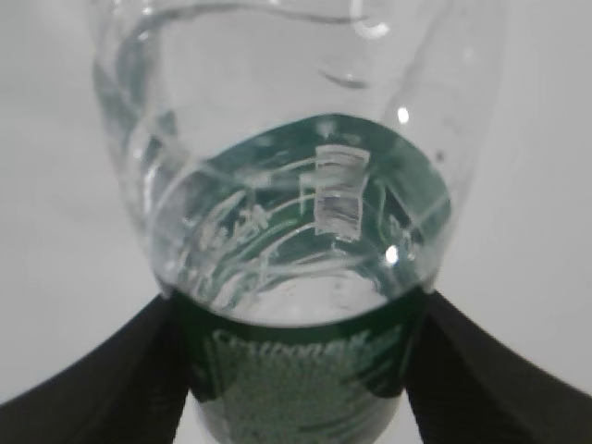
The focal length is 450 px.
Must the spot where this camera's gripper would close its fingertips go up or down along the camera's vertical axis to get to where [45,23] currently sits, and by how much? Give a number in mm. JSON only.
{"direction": "up", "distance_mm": 97}

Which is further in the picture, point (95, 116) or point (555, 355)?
point (555, 355)

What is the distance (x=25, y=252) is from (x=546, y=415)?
219mm

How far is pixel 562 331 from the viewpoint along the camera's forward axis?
0.335 meters

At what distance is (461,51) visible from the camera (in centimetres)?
30.2

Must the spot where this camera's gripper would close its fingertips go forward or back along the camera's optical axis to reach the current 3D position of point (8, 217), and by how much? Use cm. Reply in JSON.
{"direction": "forward", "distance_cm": 7.8}

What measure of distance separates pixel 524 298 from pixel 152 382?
308 millimetres

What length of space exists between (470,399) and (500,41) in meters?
0.276

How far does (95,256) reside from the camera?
24.5 cm

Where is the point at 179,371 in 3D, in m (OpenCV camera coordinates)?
(-0.027, 0.039, 0.106)

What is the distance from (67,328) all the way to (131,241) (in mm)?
57

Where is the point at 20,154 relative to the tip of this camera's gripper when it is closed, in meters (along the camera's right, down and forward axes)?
(-0.116, -0.047, 0.073)

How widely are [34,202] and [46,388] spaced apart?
6.19 inches

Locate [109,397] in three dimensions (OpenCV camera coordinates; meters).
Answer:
(-0.029, 0.029, 0.070)

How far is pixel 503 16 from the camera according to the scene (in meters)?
0.294

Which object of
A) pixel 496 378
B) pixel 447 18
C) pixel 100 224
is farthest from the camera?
pixel 447 18

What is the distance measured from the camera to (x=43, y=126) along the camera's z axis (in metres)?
0.196

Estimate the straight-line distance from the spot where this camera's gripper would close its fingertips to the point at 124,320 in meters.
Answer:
0.195

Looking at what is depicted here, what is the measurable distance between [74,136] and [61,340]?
11.6 centimetres

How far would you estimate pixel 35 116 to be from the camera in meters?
0.192

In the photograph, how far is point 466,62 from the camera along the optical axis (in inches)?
11.87

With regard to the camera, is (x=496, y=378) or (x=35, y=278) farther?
(x=35, y=278)

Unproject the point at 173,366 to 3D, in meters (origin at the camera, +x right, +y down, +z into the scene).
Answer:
(-0.028, 0.036, 0.102)

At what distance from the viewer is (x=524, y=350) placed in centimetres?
33.4

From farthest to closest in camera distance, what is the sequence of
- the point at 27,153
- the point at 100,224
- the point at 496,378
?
the point at 100,224, the point at 27,153, the point at 496,378

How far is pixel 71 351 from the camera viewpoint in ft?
0.844

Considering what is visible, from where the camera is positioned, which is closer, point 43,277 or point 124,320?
point 43,277
